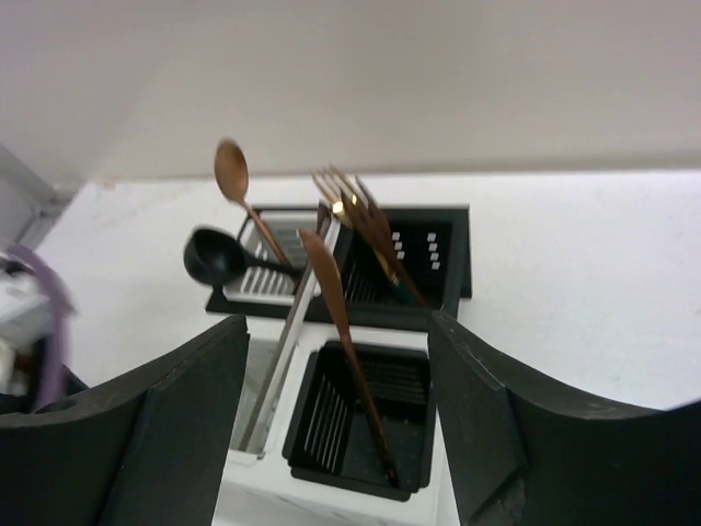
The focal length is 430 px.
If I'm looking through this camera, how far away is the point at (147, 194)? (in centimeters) 65.8 centimeters
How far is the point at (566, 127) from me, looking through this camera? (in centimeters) 45.4 centimeters
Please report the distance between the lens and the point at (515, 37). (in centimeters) 38.8 centimeters
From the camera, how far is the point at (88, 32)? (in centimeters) 47.4 centimeters
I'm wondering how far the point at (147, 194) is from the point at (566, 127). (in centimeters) 57.9 centimeters
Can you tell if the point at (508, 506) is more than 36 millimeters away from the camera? yes
